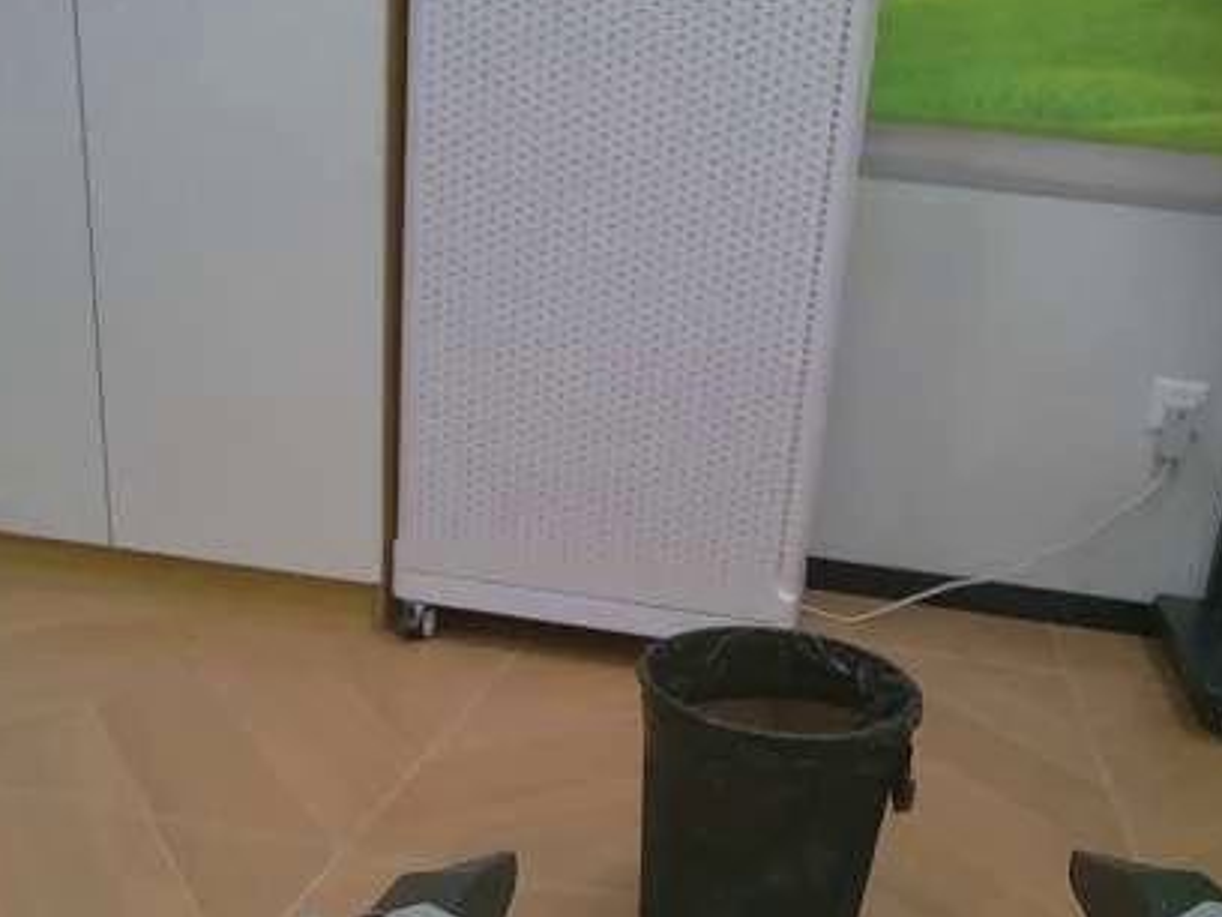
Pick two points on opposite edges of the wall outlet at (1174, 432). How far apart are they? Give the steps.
Actual size ≈ 13.3 cm
Edge pixels: (1171, 464), (1181, 380)
Apparent size = sqrt((1181 - 1171)^2 + (464 - 380)^2) = 85 px
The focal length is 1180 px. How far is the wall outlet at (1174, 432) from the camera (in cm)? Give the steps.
Depth = focal length * actual size / apparent size = 1180 * 13.3 / 85 = 184.6 cm
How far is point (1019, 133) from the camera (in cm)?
179.9
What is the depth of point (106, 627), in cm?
157.3
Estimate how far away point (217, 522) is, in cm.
163.0
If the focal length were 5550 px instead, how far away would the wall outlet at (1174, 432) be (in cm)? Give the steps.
Depth = focal length * actual size / apparent size = 5550 * 13.3 / 85 = 868.4 cm
